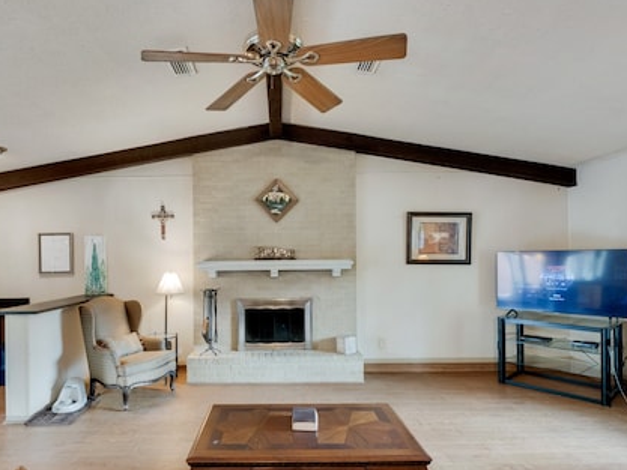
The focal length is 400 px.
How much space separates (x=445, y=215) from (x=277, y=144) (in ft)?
7.31

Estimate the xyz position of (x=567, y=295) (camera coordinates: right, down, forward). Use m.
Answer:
(2.54, 0.62, 4.36)

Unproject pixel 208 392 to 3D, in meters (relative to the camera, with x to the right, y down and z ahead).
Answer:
(-1.10, 1.64, 3.99)

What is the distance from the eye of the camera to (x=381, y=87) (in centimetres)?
342

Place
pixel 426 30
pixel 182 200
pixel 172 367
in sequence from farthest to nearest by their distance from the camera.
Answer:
pixel 182 200, pixel 172 367, pixel 426 30

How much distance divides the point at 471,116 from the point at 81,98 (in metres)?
3.32

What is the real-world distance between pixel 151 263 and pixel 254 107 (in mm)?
2275

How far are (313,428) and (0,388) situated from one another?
390cm

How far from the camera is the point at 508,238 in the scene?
17.0 feet

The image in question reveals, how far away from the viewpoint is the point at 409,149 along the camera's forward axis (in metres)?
4.90

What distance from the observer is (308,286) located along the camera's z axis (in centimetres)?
486

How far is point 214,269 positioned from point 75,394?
188 cm

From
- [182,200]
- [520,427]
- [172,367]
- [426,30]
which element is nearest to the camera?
[426,30]

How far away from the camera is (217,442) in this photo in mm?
1974

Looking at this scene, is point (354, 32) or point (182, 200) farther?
point (182, 200)

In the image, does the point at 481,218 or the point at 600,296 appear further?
the point at 481,218

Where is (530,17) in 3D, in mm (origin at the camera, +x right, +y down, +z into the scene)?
(1141, -1163, 2354)

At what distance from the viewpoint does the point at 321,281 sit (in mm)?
4869

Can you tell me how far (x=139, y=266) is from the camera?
15.6ft

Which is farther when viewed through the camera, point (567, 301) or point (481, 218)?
point (481, 218)

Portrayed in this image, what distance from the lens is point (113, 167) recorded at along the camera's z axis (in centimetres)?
454

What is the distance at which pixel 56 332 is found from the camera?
11.9 ft

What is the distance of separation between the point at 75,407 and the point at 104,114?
2643 mm
